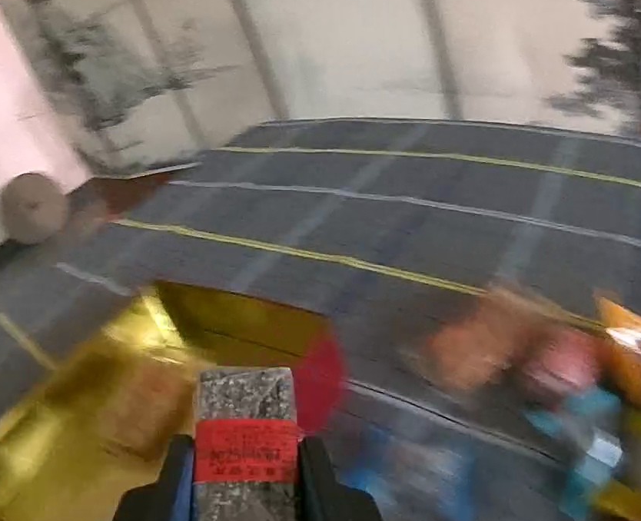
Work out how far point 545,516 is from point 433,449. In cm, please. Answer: It's about 7.0 centimeters.
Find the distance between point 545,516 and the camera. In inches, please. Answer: Close to 7.0 inches.
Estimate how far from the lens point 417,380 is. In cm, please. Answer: Roughly 26.8 centimeters.
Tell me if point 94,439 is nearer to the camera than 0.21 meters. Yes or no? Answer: no
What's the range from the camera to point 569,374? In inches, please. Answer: Depth: 8.6 inches.
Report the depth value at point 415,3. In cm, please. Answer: 97.7 centimeters or so.
